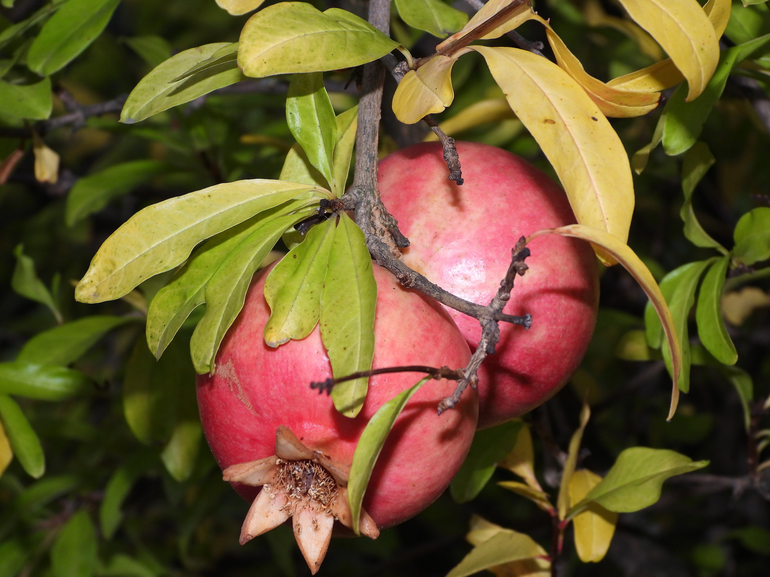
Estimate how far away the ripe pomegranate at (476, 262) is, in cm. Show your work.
Edge pixels: (429, 141), (547, 400)
Real span ≈ 8.2 cm
Span in pixels = √((547 - 429)² + (400 - 141)²) = 285 px
Focal length ≈ 3210 px
Distance from the camera = focal length × real span / span in pixels = 3210 × 8.2 / 285 = 92.4 cm
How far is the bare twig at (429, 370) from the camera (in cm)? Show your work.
Edge pixels: (309, 386), (462, 369)
Real span ≈ 4.2 cm
Span in pixels = √((462 - 309)² + (386 - 369)²) = 154 px
Distance from the camera = focal length × real span / span in pixels = 3210 × 4.2 / 154 = 87.5 cm
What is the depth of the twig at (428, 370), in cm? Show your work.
Edge pixels: (309, 386), (462, 369)
Real span ≈ 4.2 cm
Span in pixels = √((462 - 309)² + (386 - 369)²) = 154 px
Distance from the camera = focal length × real span / span in pixels = 3210 × 4.2 / 154 = 87.5 cm
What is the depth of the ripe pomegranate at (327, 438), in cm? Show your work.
Edge pixels: (373, 266), (373, 538)
Real span ≈ 8.0 cm
Span in pixels = 538 - 266 = 272 px
Distance from the camera = focal length × real span / span in pixels = 3210 × 8.0 / 272 = 94.4 cm
